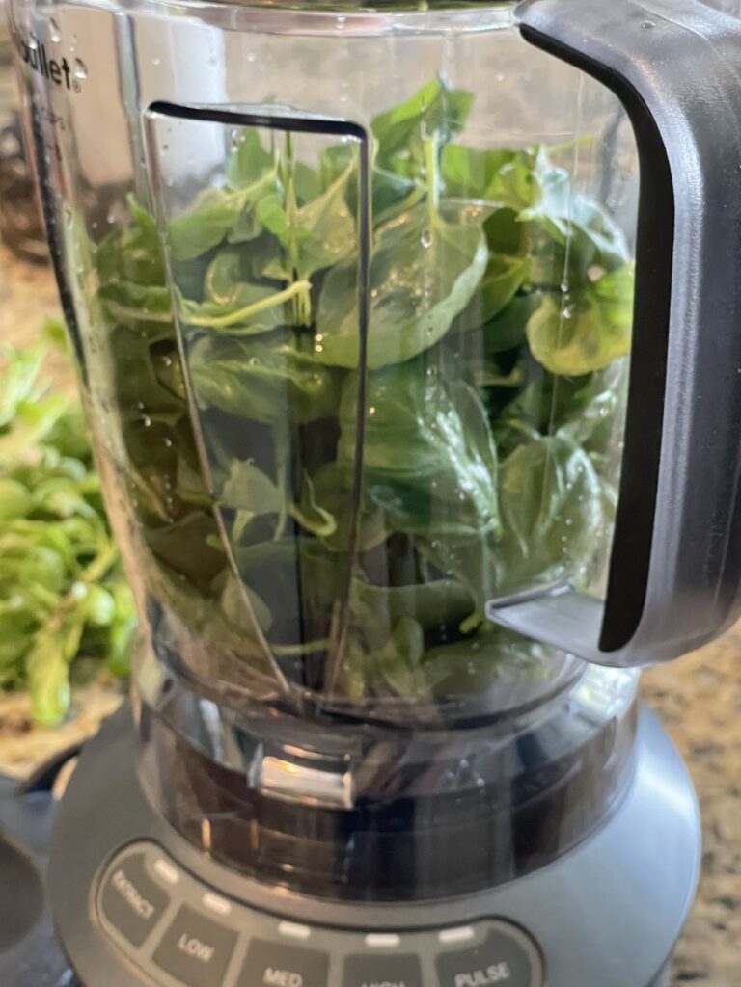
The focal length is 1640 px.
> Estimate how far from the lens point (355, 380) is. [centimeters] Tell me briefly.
41.6 cm, roughly.
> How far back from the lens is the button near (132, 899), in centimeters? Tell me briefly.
44.3 cm, roughly.
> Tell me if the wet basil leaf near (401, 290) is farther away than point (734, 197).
Yes.
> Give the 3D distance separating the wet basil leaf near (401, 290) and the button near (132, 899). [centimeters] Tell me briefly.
~17.9 cm
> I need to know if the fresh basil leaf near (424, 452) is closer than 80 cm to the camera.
Yes.
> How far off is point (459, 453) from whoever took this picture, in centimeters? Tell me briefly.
Looks like 42.5 cm.
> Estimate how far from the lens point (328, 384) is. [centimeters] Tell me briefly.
Depth: 42.0 cm.
